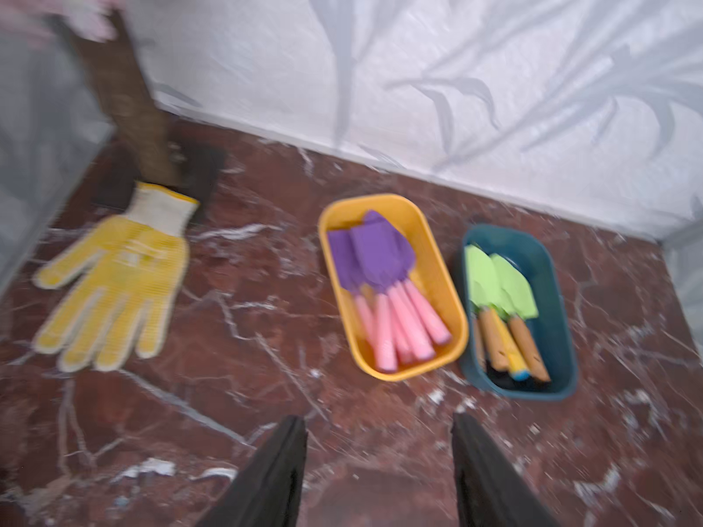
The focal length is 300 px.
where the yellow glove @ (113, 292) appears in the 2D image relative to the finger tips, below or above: above
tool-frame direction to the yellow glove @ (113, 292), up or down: down
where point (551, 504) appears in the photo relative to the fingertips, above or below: below
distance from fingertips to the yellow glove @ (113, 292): 425mm
